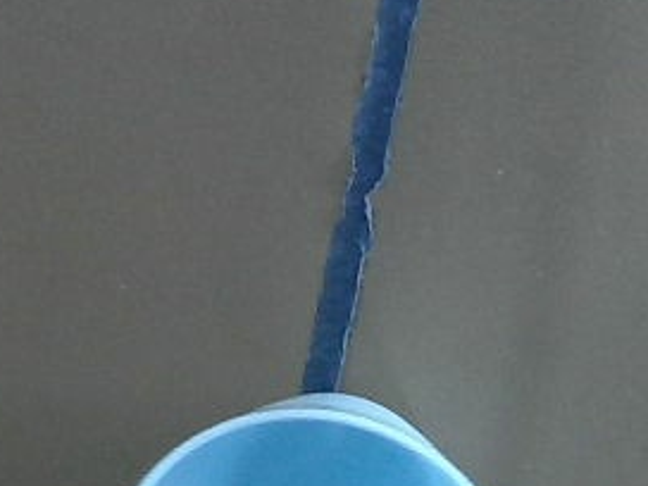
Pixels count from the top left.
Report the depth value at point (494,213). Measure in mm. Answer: ~276 mm.
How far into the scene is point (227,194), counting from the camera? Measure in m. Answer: ~0.278 m.
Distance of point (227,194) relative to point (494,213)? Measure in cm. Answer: ~6.6 cm.
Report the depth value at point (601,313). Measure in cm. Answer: ~27.6 cm.
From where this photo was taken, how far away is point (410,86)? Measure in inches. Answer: ~10.9 in.
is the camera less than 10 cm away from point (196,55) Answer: No.
